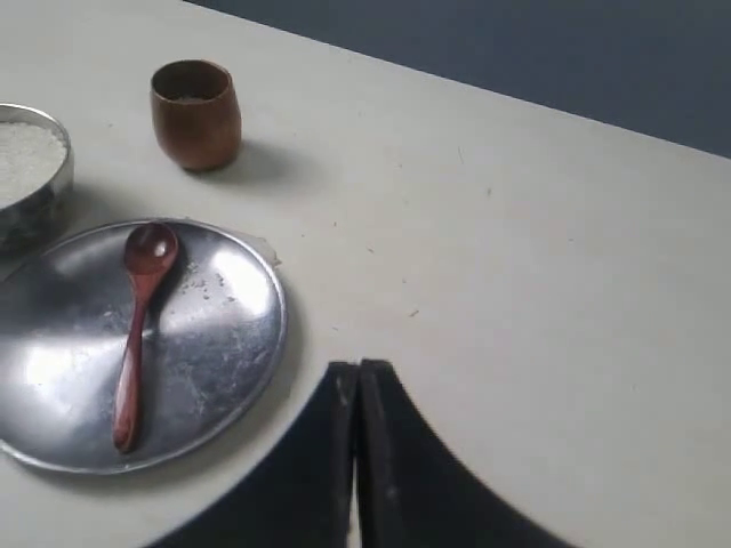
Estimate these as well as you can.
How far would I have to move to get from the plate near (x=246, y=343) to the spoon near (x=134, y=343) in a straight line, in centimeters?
7.2 centimeters
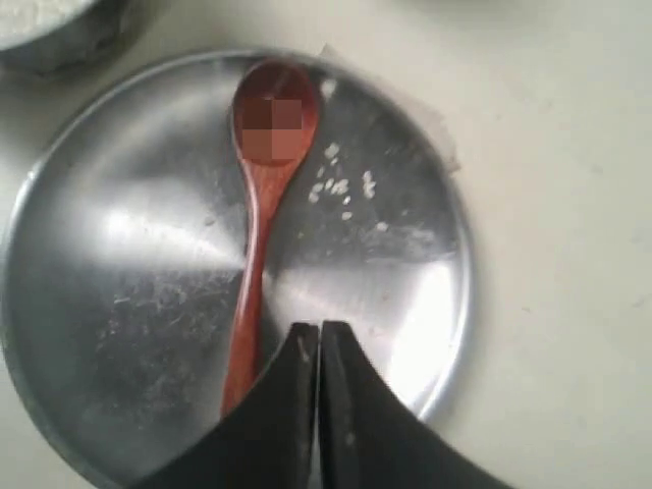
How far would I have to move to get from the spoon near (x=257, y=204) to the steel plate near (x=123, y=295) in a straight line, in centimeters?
7.0 centimeters
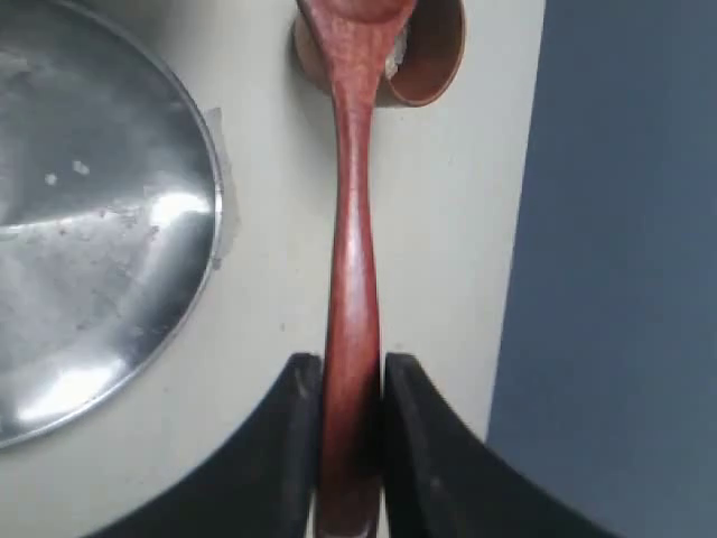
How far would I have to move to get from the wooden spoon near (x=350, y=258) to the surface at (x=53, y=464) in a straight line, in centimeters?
25.6 centimeters
